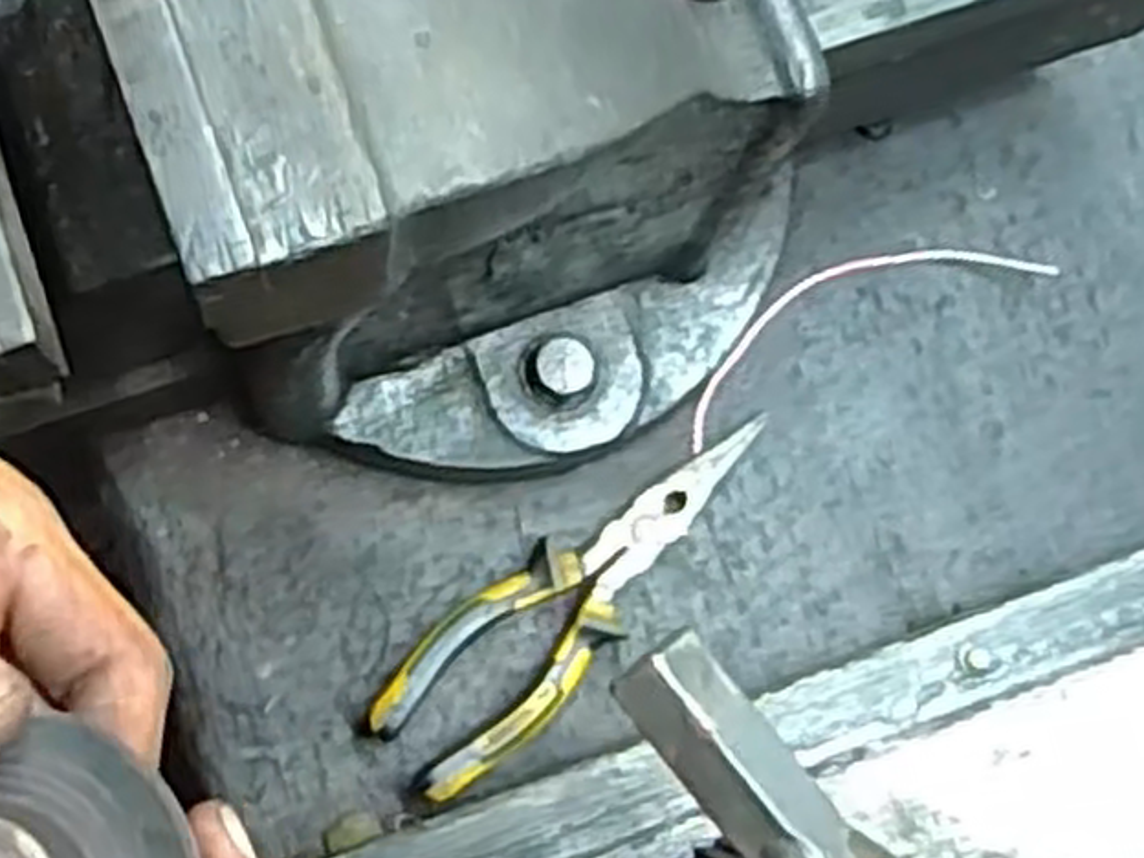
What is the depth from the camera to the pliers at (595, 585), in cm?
52.8
